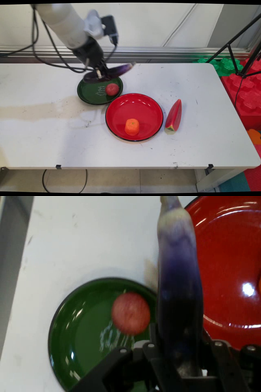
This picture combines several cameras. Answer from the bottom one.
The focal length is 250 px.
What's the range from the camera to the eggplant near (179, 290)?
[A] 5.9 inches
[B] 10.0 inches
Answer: [A]
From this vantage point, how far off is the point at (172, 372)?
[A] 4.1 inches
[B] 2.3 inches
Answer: [A]
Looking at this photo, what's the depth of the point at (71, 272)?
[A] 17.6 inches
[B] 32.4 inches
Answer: [A]
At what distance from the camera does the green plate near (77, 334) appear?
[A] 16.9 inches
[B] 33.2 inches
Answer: [A]
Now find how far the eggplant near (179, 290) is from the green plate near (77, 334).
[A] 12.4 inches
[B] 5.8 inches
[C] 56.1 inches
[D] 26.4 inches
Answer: [A]
